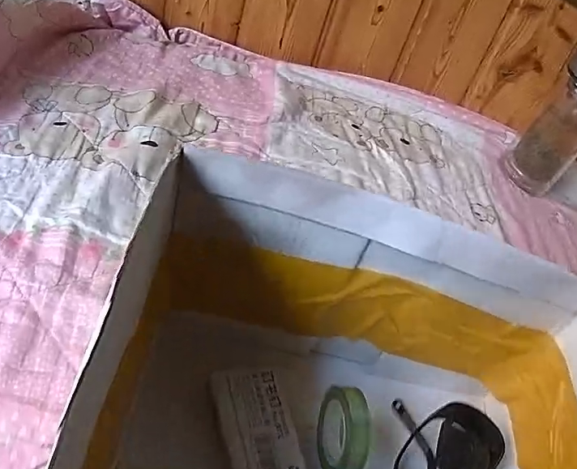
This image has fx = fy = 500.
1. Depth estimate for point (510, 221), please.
473 millimetres
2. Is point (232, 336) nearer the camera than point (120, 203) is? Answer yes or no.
yes
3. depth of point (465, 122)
569 millimetres
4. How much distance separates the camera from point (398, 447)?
256 millimetres
